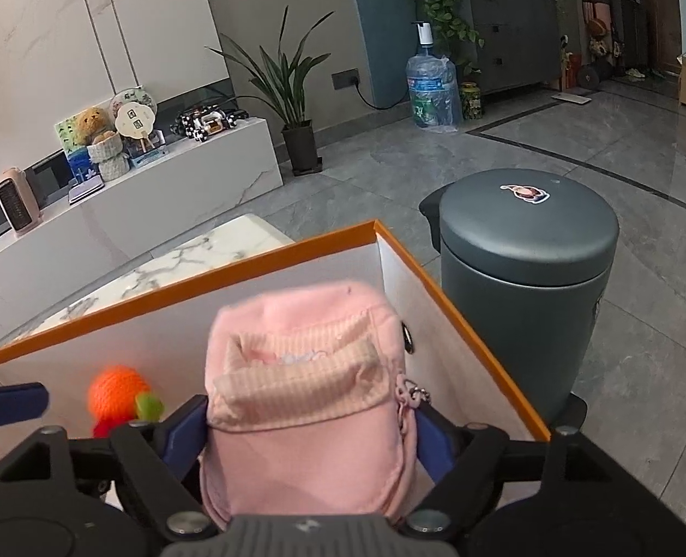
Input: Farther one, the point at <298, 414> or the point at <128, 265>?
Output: point at <128, 265>
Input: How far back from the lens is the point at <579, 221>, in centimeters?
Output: 43.1
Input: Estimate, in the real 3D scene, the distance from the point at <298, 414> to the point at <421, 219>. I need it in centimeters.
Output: 121.6
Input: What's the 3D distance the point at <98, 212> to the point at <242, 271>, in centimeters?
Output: 132.6
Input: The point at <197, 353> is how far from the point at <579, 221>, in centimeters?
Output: 43.6
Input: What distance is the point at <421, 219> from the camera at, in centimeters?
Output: 128.1
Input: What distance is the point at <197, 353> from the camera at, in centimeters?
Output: 24.8
